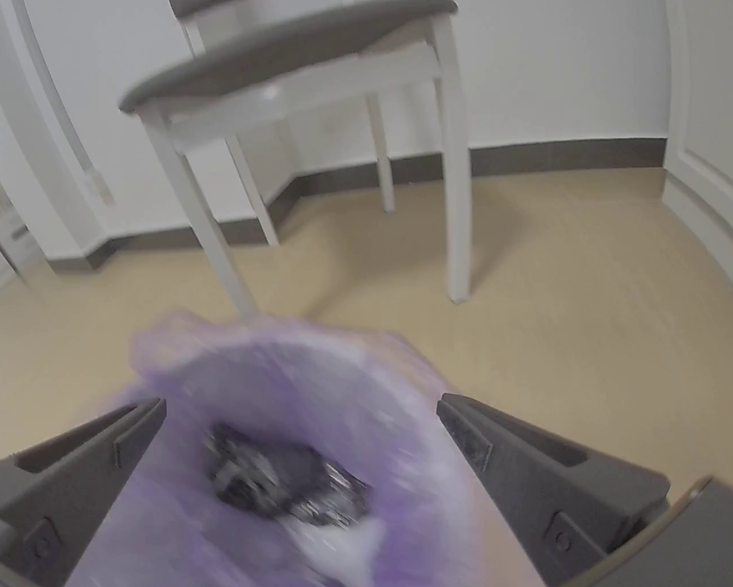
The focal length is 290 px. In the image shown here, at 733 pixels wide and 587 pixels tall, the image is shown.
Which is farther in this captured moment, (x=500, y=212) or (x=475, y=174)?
(x=475, y=174)

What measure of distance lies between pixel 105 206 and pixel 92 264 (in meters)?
0.253

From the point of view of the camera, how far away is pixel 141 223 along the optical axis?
81.3 centimetres

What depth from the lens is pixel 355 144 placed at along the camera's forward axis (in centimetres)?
82.0

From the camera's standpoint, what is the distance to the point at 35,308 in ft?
2.446

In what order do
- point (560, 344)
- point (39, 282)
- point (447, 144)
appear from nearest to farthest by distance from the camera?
point (447, 144) → point (560, 344) → point (39, 282)

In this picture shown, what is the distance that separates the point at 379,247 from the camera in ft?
2.184

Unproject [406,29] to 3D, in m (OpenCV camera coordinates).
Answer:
(0.065, -0.306, 0.275)

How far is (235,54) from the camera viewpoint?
19.6 centimetres

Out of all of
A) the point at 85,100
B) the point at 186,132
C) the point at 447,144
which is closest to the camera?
the point at 186,132

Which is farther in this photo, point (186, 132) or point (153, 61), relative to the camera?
point (153, 61)

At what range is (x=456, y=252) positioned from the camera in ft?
1.459

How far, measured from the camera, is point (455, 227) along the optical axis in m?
0.424

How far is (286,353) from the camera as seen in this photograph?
175 mm

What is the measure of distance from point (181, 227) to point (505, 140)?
1008 mm

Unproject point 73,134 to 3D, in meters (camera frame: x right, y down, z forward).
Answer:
(-0.967, -0.520, 0.584)

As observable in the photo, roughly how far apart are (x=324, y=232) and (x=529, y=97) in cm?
67.6

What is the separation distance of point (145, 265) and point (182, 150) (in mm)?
796

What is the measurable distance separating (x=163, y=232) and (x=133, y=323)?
0.370 metres

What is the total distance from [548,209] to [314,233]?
0.590m

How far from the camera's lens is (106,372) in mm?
481

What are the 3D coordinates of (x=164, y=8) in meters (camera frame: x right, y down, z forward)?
(-0.405, -0.618, 0.356)

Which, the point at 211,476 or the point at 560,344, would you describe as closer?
the point at 211,476
